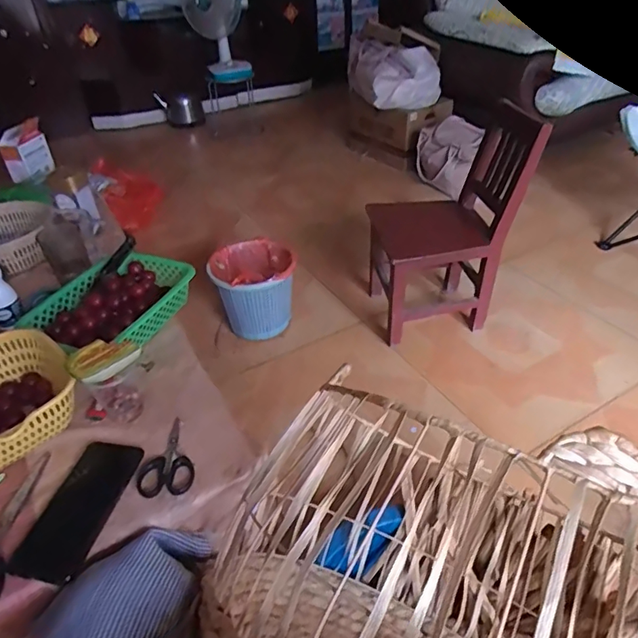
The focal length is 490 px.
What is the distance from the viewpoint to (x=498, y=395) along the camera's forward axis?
1257 millimetres

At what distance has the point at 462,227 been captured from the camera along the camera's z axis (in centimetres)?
141.6

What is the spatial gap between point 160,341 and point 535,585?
691mm

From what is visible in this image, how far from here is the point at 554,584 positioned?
33.3 centimetres

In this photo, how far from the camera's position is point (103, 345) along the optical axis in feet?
1.975

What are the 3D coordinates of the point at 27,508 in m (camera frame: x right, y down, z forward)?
(-0.331, 0.216, 0.551)

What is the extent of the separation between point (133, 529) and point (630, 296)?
1.524 metres

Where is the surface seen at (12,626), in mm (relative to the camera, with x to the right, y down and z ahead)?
(-315, 315, 499)

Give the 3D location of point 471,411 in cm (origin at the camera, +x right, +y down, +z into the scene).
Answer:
(38.7, 23.4, 123.2)

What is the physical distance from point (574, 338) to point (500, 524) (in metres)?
0.735

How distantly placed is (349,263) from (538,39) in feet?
3.713

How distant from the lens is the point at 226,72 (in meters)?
2.463

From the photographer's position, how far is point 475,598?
2.547 feet

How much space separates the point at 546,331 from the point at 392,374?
45.5 centimetres

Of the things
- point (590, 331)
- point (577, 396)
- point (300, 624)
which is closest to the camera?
point (300, 624)

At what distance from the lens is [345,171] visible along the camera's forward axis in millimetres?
2264

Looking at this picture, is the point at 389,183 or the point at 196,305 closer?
the point at 196,305

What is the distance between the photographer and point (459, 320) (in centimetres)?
141.5

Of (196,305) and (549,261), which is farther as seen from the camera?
(549,261)

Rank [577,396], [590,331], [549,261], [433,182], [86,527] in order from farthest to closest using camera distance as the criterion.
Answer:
[433,182]
[549,261]
[590,331]
[577,396]
[86,527]

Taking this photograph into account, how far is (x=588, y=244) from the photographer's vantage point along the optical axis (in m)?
1.700

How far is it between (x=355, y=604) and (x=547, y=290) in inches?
43.04

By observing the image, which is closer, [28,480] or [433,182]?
[28,480]
